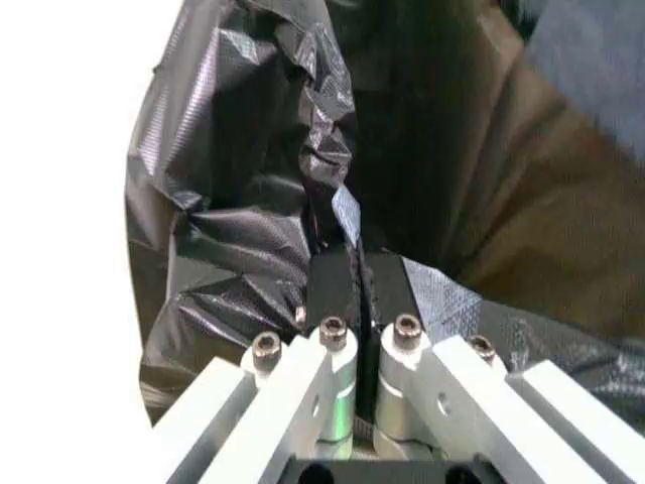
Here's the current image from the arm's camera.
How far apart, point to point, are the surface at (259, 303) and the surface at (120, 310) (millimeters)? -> Somewhere around 197 millimeters.
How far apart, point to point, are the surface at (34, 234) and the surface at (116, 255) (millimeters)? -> Somewhere around 47 millimeters.
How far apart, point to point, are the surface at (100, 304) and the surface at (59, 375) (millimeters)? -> Somewhere around 57 millimeters.
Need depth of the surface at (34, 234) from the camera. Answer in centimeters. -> It's about 21.0 centimeters away.
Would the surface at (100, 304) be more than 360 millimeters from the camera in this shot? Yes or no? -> no
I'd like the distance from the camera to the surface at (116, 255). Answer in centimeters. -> Looks like 23.8 centimeters.
